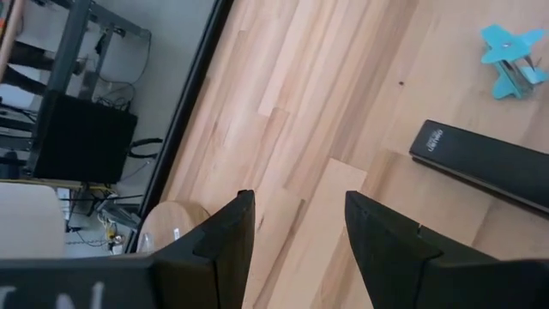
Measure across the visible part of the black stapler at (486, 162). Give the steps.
Real span ≈ 3.0 cm
Edge pixels: (477, 184), (496, 139)
Apparent span = √((496 - 477)² + (184 - 139)²) = 49 px
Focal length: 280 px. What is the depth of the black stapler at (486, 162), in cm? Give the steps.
Depth = focal length · real span / apparent span = 280 · 3.0 / 49 = 17.1 cm
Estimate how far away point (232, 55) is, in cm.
40.4
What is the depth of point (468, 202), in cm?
20.9
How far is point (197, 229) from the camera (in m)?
0.073
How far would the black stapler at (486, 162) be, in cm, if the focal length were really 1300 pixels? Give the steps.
Depth = focal length · real span / apparent span = 1300 · 3.0 / 49 = 79.6 cm
